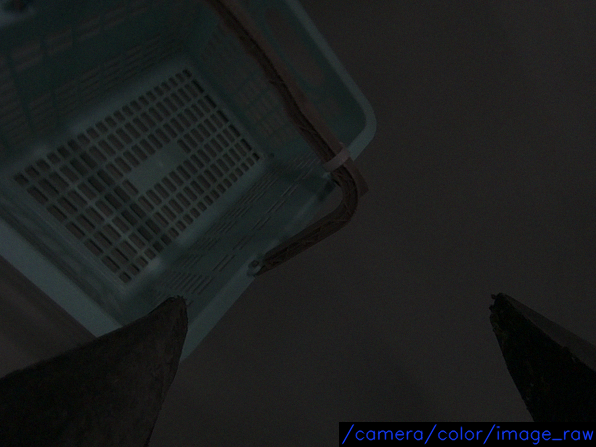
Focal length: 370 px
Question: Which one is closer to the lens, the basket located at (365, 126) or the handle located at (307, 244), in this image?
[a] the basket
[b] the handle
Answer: [b] the handle

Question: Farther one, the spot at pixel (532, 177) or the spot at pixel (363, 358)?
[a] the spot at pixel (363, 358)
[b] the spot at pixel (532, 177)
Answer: [b] the spot at pixel (532, 177)

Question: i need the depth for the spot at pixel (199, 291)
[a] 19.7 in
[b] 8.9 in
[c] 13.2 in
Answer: [c] 13.2 in

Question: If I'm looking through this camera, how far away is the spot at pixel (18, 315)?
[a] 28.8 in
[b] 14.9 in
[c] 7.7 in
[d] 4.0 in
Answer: [b] 14.9 in

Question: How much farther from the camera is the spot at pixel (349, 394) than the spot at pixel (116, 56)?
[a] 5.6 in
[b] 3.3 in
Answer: [a] 5.6 in

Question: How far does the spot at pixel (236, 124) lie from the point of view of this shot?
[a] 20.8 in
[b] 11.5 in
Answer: [a] 20.8 in

